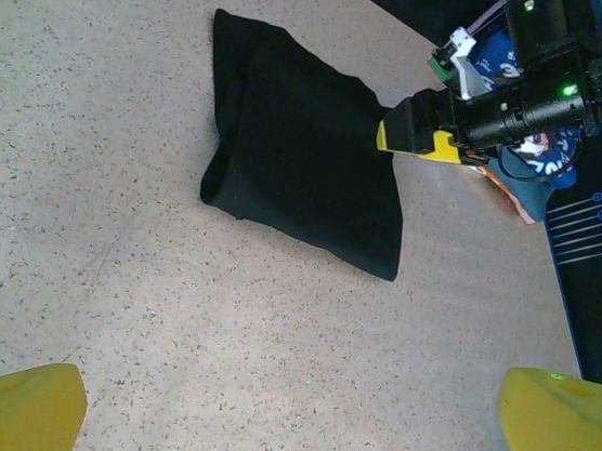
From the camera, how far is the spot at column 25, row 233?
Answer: About 30.1 cm
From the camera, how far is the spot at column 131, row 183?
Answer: About 36.3 cm
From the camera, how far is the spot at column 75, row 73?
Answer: About 36.3 cm
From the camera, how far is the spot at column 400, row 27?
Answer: About 74.9 cm
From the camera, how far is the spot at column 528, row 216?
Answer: About 77.7 cm
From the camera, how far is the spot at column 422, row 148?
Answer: About 44.1 cm
